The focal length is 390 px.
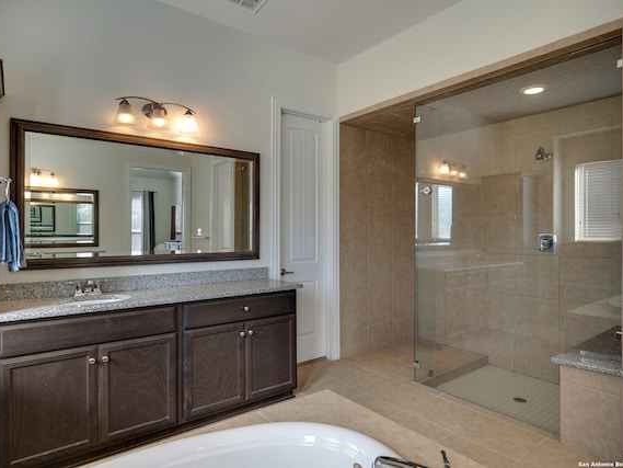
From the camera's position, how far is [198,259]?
293cm

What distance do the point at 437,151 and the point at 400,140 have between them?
1011 mm

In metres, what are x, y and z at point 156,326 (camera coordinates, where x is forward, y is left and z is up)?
(2.27, 0.89, -0.53)

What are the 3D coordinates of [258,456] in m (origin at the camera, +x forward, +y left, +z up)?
(1.49, 0.20, -0.85)

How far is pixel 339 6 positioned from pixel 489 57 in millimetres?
1113

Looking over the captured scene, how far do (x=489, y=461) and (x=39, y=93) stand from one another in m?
3.33

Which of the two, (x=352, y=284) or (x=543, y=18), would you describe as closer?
(x=543, y=18)

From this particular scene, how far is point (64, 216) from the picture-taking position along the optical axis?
2437 millimetres

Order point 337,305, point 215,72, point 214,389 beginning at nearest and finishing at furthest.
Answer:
point 214,389 < point 215,72 < point 337,305

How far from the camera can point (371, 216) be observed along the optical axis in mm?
4027

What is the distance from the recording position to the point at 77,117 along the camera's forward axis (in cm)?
249

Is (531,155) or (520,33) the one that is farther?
(531,155)

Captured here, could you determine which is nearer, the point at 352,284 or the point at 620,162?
the point at 620,162

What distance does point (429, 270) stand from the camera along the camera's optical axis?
3418mm

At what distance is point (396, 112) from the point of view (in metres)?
3.45

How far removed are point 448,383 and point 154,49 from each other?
336 centimetres

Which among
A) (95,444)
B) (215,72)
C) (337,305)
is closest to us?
(95,444)

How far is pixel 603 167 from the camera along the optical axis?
2.62 m

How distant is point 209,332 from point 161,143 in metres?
1.37

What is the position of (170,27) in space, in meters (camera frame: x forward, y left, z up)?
(2.81, 1.01, 1.47)

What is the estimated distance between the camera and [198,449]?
4.79 ft

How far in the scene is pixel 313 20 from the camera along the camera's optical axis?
9.83ft

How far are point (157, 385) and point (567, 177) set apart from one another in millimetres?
3244
